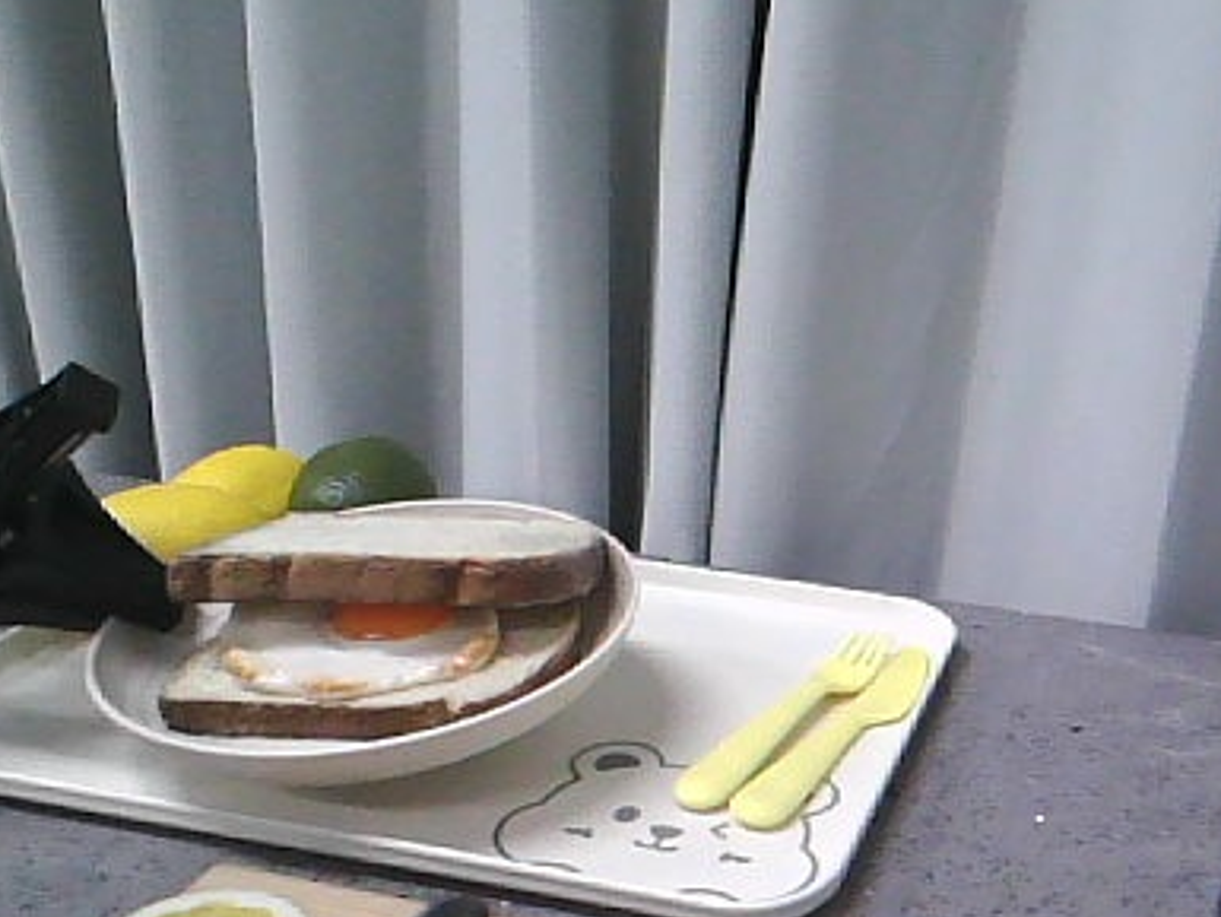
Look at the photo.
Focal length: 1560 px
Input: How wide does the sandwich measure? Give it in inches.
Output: 5.2 inches wide.
